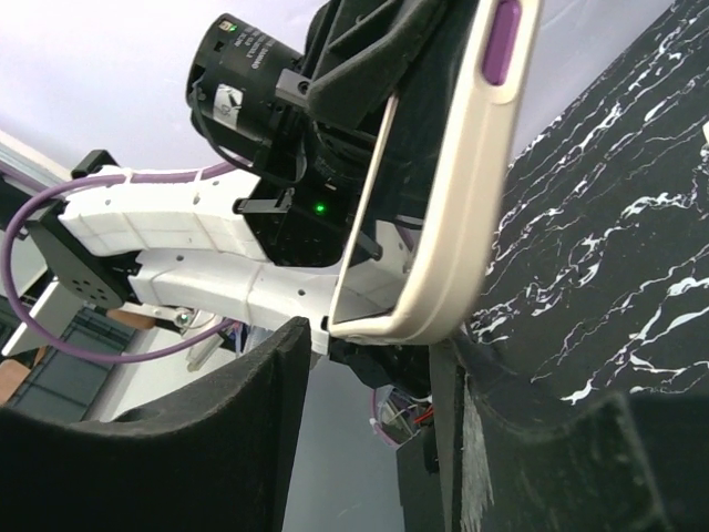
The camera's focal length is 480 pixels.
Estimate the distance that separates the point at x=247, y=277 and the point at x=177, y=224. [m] about 0.095 m
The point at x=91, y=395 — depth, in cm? about 238.3 cm
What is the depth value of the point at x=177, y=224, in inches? about 14.7 in
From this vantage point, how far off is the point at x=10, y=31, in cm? about 61.0 cm
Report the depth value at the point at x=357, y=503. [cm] about 51.8 cm
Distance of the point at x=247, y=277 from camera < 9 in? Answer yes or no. no
